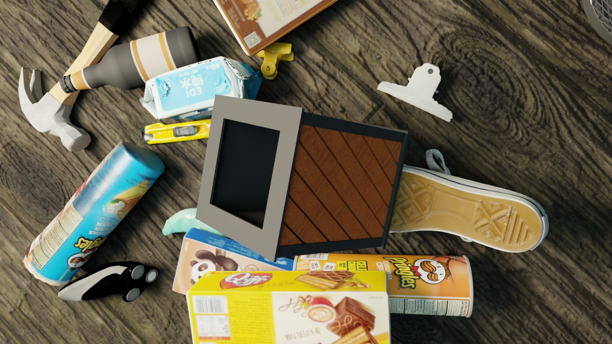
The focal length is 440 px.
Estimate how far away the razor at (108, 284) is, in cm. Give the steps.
Opposite edges: (58, 296), (158, 271)
Actual span parallel to the image plane: about 15.2 cm
Span in the image = sqrt((158 - 58)^2 + (296 - 271)^2) = 103 px
Distance from the camera = focal length * actual span / span in the image = 440 * 15.2 / 103 = 64.9 cm
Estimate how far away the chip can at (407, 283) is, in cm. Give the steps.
Opposite edges: (293, 268), (472, 273)
Actual span parallel to the image plane: about 22.9 cm
Span in the image = sqrt((472 - 293)^2 + (273 - 268)^2) = 179 px
Distance from the camera = focal length * actual span / span in the image = 440 * 22.9 / 179 = 56.3 cm
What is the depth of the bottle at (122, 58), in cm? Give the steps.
Opposite edges: (60, 86), (197, 46)
Actual span parallel to the image plane: about 18.9 cm
Span in the image = sqrt((197 - 60)^2 + (86 - 46)^2) = 143 px
Distance from the camera = focal length * actual span / span in the image = 440 * 18.9 / 143 = 58.2 cm
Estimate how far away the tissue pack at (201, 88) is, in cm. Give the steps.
Opposite edges: (144, 107), (260, 72)
Actual span parallel to the image plane: about 15.8 cm
Span in the image = sqrt((260 - 144)^2 + (107 - 72)^2) = 121 px
Distance from the camera = focal length * actual span / span in the image = 440 * 15.8 / 121 = 57.5 cm
